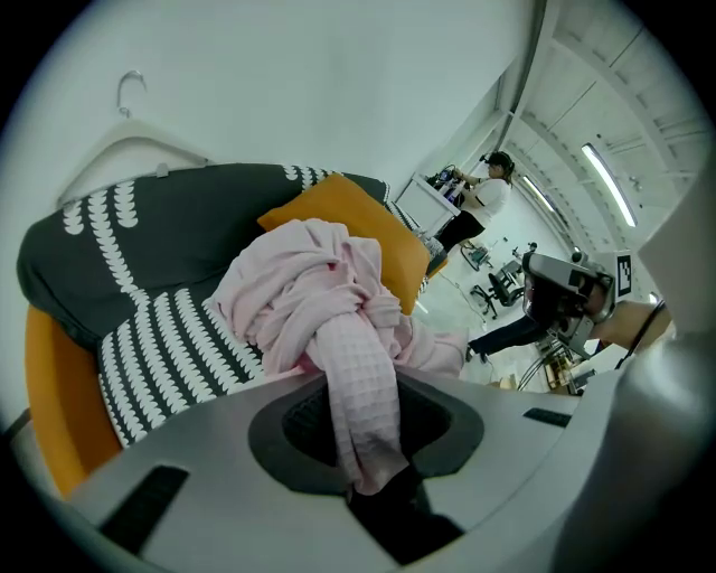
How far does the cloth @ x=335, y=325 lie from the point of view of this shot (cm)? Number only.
10
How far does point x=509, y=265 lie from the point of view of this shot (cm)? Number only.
225
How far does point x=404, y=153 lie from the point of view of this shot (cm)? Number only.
83
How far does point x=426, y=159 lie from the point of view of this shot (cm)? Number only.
108
